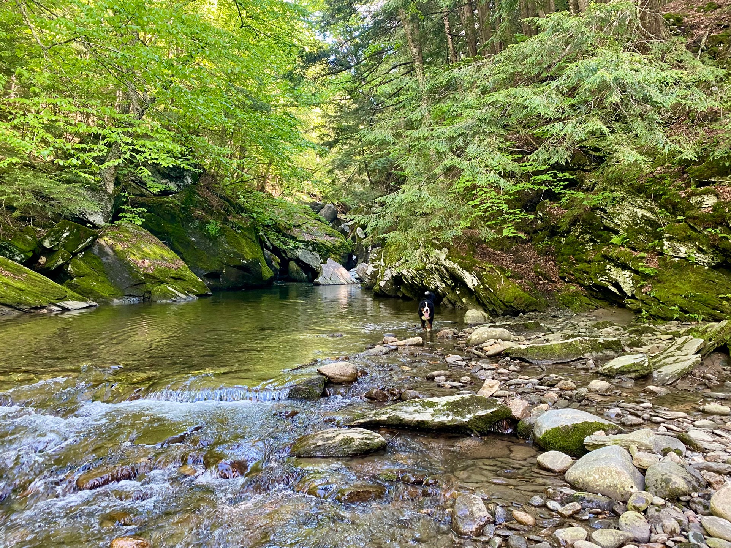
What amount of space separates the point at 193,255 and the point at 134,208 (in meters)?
3.50

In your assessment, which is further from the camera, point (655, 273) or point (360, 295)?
point (360, 295)

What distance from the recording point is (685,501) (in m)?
2.48

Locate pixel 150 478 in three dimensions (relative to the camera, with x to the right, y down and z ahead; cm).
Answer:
(-210, 199, 343)

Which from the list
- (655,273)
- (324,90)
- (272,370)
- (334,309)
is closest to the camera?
(272,370)

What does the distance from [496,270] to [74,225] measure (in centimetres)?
1573

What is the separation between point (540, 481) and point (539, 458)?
316mm

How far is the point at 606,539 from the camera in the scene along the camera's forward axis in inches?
88.1

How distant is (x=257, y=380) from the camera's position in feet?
18.6

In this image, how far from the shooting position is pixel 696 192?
24.0 ft

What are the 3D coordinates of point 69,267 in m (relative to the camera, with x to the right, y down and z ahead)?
(-11.41, -0.25, 13.58)

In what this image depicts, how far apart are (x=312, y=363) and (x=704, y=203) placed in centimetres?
845

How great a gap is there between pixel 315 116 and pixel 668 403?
3295cm

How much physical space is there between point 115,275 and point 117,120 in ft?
20.7

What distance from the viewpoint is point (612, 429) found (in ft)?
11.3

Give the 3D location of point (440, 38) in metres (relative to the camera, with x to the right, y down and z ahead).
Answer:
(3.42, -10.69, 15.95)

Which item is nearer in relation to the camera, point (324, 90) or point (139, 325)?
point (139, 325)

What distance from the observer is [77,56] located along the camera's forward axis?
11.4 metres

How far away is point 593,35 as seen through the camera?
7.37 meters

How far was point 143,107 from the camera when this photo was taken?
44.3 feet

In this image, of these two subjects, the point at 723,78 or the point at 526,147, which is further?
the point at 526,147

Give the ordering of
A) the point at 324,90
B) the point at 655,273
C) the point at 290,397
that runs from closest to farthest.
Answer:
the point at 290,397 < the point at 655,273 < the point at 324,90

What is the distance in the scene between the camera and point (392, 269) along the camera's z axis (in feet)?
49.5
